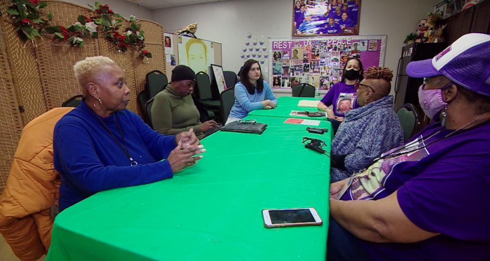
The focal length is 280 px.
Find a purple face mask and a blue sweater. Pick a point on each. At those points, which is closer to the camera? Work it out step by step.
Purple face mask: at (431, 101), depth ≈ 89.4 cm
Blue sweater: at (104, 155), depth ≈ 102.5 cm
Compare the depths: 89.4 < 102.5
Answer: purple face mask
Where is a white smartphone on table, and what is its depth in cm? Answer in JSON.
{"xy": [291, 217], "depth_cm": 77.0}
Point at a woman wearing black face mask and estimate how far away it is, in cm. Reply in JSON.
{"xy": [343, 92], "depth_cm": 229.5}
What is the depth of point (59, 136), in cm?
94.1
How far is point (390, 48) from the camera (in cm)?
395.7
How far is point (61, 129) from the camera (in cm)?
94.9
